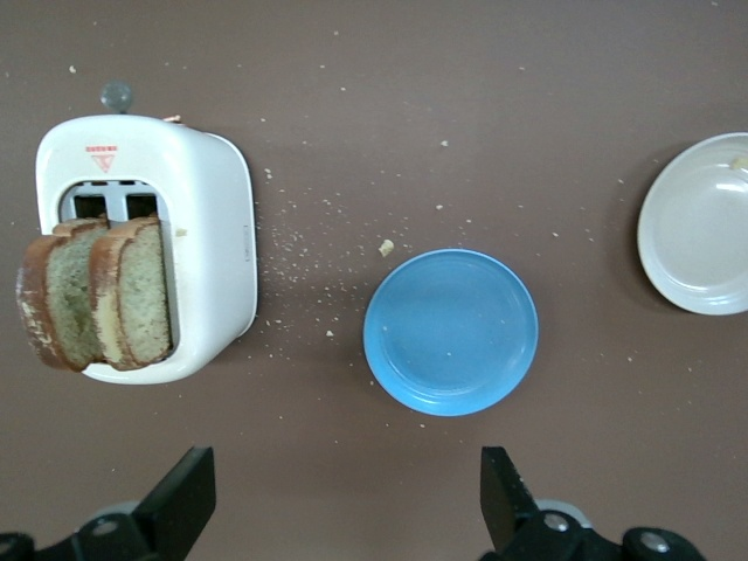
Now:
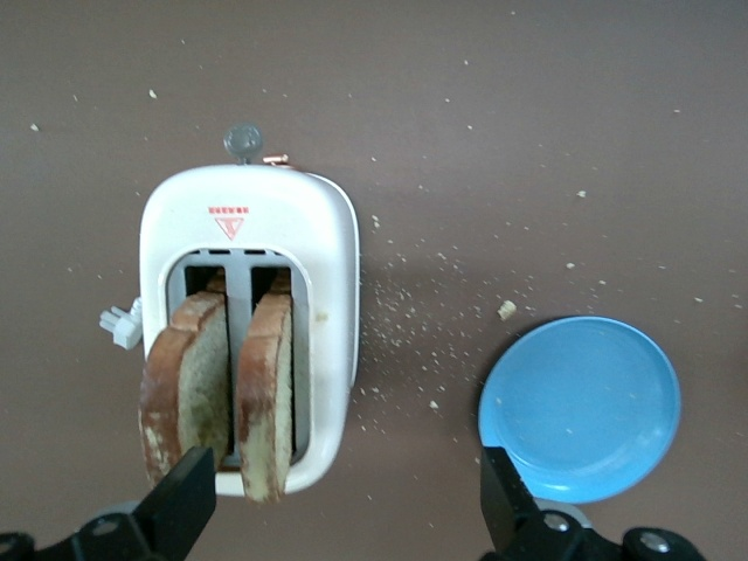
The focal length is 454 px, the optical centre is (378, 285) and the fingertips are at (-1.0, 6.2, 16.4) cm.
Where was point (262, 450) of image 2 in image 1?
[109, 317]
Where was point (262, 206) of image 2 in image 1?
[128, 144]
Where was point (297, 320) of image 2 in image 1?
[165, 237]
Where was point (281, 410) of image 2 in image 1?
[147, 304]
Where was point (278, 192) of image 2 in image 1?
[140, 133]
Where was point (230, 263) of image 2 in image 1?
[109, 192]
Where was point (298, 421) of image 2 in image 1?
[173, 321]
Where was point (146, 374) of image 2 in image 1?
[22, 264]
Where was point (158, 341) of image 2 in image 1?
[34, 241]
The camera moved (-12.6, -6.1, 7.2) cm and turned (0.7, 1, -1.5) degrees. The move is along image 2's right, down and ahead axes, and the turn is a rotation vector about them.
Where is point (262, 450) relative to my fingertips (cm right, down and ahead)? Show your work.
Match in image 1: (109, 317)
Lens distortion: small
Corrected for the turn = (109, 317) rotated by (-0.7, -1, 1.5) degrees = (97, 316)
Shift in x = 97 - 262 = -165 px
Pixels from centre = 97 - 378 = -281 px
Depth = (focal length * move right - pixels from centre * move ahead) / shift = (454 * (-12.6) - (-281) * 7.2) / (-165) = (-5720.4 - (-2023.2)) / (-165) = -3697.2 / (-165) = 22.4 cm
Right of the camera = (x - centre x) * depth / focal length = (262 - 378) * 22.4 / 454 = -5.7 cm
Down from the camera = (y - centre y) * depth / focal length = (450 - 285) * 22.4 / 454 = 8.1 cm
Offset = (right, down, depth) - fingertips = (-5.7, 8.1, 22.4) - (-1.0, 6.2, 16.4) = (-4.7, 1.9, 6.0) cm
Between the fingers? no
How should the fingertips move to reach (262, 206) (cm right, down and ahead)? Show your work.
Match in image 1: (128, 144)
Lens distortion: small
Corrected for the turn = (128, 144) rotated by (-0.7, -1, 1.5) degrees = (122, 142)
Shift in x = 122 - 262 = -140 px
Pixels from centre = 122 - 378 = -256 px
Depth = (focal length * move right - pixels from centre * move ahead) / shift = (454 * (-12.6) - (-256) * 7.2) / (-140) = (-5720.4 - (-1843.2)) / (-140) = -3877.2 / (-140) = 27.7 cm
Right of the camera = (x - centre x) * depth / focal length = (262 - 378) * 27.7 / 454 = -7.1 cm
Down from the camera = (y - centre y) * depth / focal length = (206 - 285) * 27.7 / 454 = -4.8 cm
Offset = (right, down, depth) - fingertips = (-7.1, -4.8, 27.7) - (-1.0, 6.2, 16.4) = (-6.1, -11.0, 11.3) cm
Between the fingers? no
